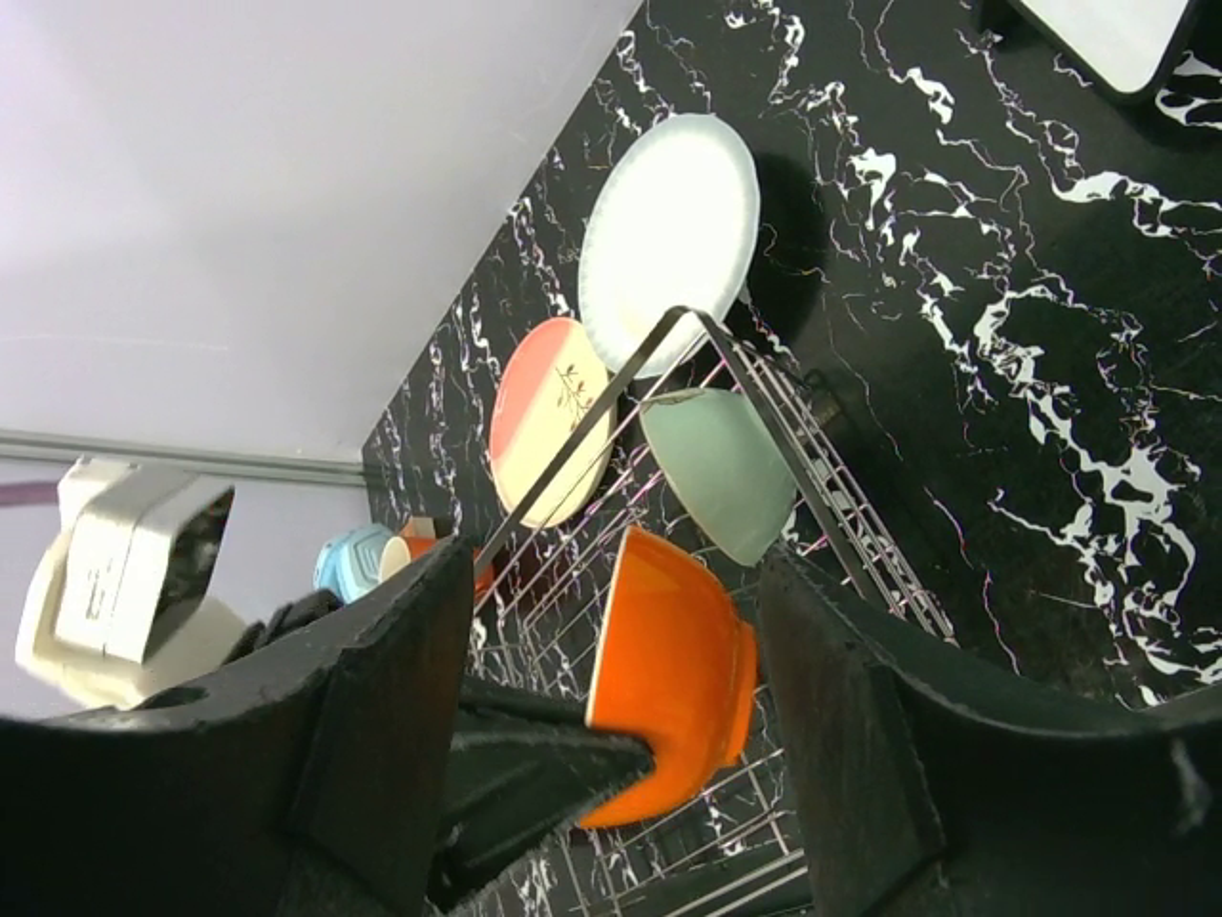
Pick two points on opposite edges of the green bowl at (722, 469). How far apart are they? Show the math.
Actual span ≈ 6.2 cm
Opposite edges: (678, 497), (771, 441)
Span in pixels = √((771 - 678)² + (497 - 441)²) = 109 px
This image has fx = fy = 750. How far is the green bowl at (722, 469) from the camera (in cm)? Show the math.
Distance from the camera = focal length × actual span / span in pixels = 750 × 6.2 / 109 = 42.7 cm
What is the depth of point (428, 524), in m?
0.848
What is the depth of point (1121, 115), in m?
0.377
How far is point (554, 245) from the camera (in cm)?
78.7
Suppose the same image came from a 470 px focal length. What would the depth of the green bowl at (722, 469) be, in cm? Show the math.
Distance from the camera = focal length × actual span / span in pixels = 470 × 6.2 / 109 = 26.7 cm
